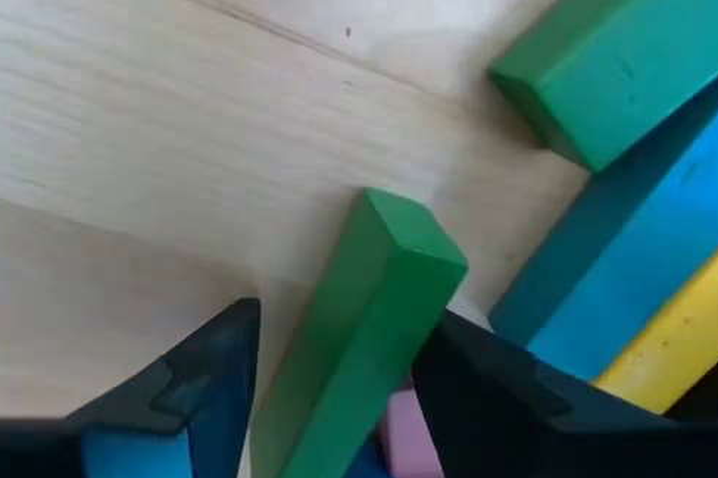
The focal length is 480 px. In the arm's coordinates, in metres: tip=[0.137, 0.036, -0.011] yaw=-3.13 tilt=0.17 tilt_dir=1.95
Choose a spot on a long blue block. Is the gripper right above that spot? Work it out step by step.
Long blue block: pixel (653, 215)
Going straight down, the gripper lands at: (335, 317)
Gap right in the picture ≈ 0.056 m
Gap up in the picture ≈ 0.030 m
Picture right, in the arm's axes = (cos(yaw), sin(yaw)) = (cos(-3.13), sin(-3.13)) = (-1.000, -0.012)
Picture up, in the arm's axes = (-sin(yaw), cos(yaw)) = (0.012, -1.000)
Move = gap right * picture right + gap up * picture up = 0.056 * (-1.000, -0.012) + 0.030 * (0.012, -1.000) = (-0.056, -0.031) m
New position = tip + move = (0.137, 0.036) + (-0.056, -0.031) = (0.081, 0.005) m
Length of the move = sqrt((-0.056)^2 + (-0.031)^2) = 0.064 m
Lined up (within 0.02 m)? 0.064 >= 0.02, so no
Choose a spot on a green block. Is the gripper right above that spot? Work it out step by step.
Green block: pixel (396, 271)
Going straight down, the gripper lands at: (335, 317)
Gap right in the picture ≈ 0.005 m
Gap up in the picture ≈ 0.027 m
Picture right, in the arm's axes = (cos(yaw), sin(yaw)) = (cos(-3.13), sin(-3.13)) = (-1.000, -0.012)
Picture up, in the arm's axes = (-sin(yaw), cos(yaw)) = (0.012, -1.000)
Move = gap right * picture right + gap up * picture up = 0.005 * (-1.000, -0.012) + 0.027 * (0.012, -1.000) = (-0.005, -0.027) m
New position = tip + move = (0.137, 0.036) + (-0.005, -0.027) = (0.132, 0.009) m
Length of the move = sqrt((-0.005)^2 + (-0.027)^2) = 0.027 m
Lined up (within 0.02 m)? 0.027 >= 0.02, so no
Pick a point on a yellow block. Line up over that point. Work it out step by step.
Yellow block: pixel (712, 312)
Going straight down, the gripper lands at: (335, 317)
Gap right in the picture ≈ 0.081 m
Gap up in the picture ≈ 0.005 m
Picture right, in the arm's axes = (cos(yaw), sin(yaw)) = (cos(-3.13), sin(-3.13)) = (-1.000, -0.012)
Picture up, in the arm's axes = (-sin(yaw), cos(yaw)) = (0.012, -1.000)
Move = gap right * picture right + gap up * picture up = 0.081 * (-1.000, -0.012) + 0.005 * (0.012, -1.000) = (-0.081, -0.006) m
New position = tip + move = (0.137, 0.036) + (-0.081, -0.006) = (0.056, 0.030) m
Length of the move = sqrt((-0.081)^2 + (-0.006)^2) = 0.081 m
Lined up before moving (within 0.02 m)? 0.081 >= 0.02, so no
